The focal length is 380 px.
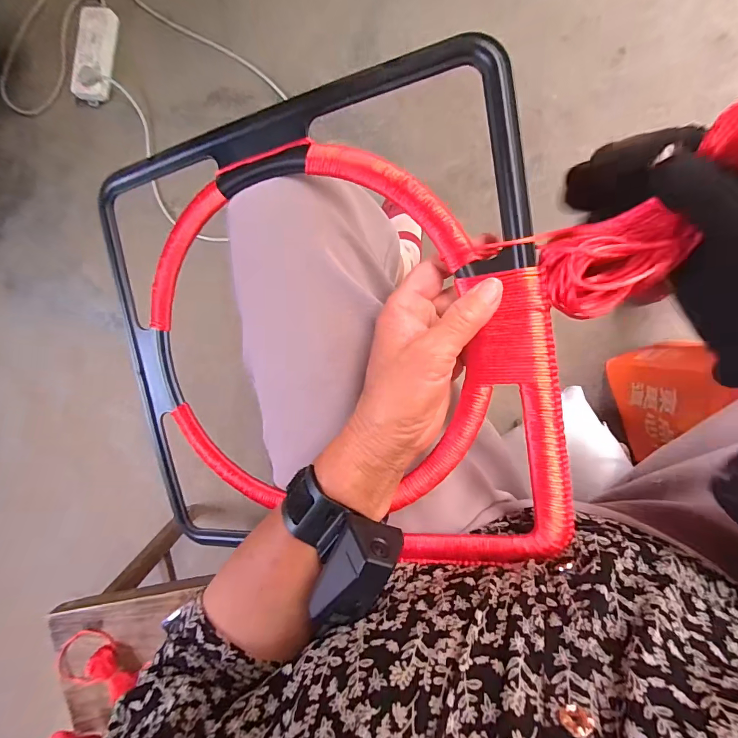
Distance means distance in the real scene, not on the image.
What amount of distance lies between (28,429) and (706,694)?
1454mm

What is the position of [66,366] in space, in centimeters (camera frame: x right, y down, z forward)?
(-81.2, -0.8, 102.8)

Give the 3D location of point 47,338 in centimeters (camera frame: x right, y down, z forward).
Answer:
(-81.6, -7.8, 96.9)

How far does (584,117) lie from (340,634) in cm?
89.2

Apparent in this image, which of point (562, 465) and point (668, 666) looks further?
point (562, 465)

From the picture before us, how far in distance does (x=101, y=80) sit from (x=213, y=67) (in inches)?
10.13

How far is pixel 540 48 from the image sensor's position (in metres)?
0.71

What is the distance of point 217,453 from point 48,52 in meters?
1.18

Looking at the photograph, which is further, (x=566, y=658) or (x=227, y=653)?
(x=227, y=653)

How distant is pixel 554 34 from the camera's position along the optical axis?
708 millimetres

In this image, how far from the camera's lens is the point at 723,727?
142mm

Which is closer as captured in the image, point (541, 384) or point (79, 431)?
point (541, 384)

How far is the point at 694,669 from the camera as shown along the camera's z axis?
172 mm

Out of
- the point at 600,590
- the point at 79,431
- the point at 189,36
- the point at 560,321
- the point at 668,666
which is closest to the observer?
the point at 668,666

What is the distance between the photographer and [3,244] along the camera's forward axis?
983 millimetres

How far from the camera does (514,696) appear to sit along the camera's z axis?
0.541 feet

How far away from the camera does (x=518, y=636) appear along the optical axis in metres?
0.19

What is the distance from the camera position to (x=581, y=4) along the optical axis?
70.2 cm

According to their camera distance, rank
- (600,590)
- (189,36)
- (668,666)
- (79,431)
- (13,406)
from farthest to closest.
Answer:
(79,431), (13,406), (189,36), (600,590), (668,666)

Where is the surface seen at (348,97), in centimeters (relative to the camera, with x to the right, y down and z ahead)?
(-1.3, -17.4, 24.5)

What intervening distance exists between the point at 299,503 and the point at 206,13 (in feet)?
3.43

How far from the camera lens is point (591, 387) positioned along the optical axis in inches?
28.17

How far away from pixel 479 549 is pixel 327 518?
0.11m
